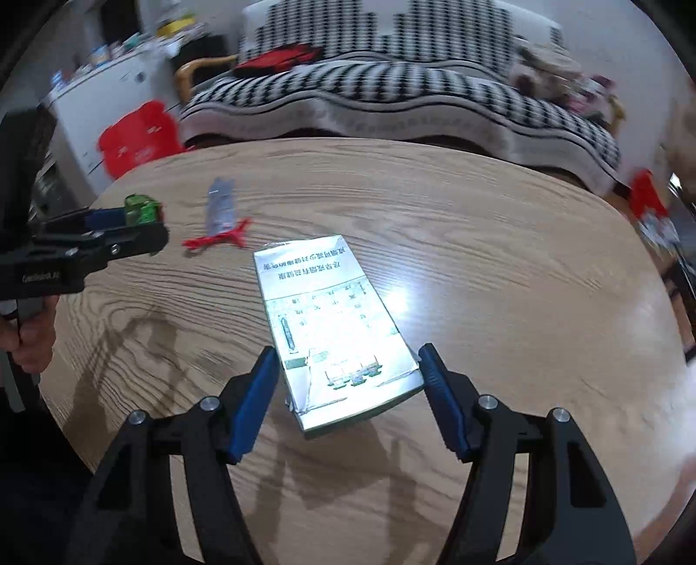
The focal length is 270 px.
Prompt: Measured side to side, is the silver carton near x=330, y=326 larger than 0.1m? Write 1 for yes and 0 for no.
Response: 0

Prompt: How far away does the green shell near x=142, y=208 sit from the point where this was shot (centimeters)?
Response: About 13.9cm from the camera.

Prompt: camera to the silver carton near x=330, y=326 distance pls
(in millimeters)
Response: It's about 124mm away.

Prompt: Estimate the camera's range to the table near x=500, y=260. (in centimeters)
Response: About 22.9cm.

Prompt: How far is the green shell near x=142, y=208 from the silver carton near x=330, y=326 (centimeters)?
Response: I get 15.5cm.

